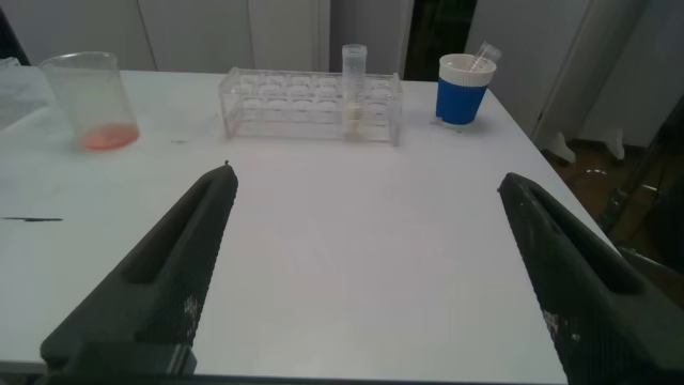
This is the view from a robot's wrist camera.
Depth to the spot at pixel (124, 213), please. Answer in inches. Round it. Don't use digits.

Fourteen inches

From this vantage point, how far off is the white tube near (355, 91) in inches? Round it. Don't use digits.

Eighteen inches

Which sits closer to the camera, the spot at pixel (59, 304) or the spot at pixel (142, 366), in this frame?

The spot at pixel (142, 366)

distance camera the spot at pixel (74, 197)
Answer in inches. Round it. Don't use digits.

Fifteen inches

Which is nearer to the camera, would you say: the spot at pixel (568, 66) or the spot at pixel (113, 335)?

The spot at pixel (113, 335)

